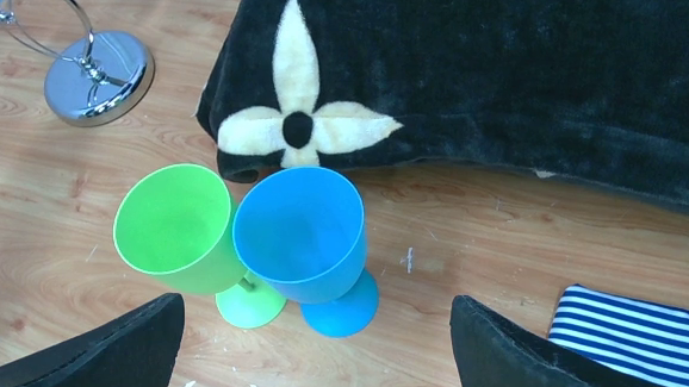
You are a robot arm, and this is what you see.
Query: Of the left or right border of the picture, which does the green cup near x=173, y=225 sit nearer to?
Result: left
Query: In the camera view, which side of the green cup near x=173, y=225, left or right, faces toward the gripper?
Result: right
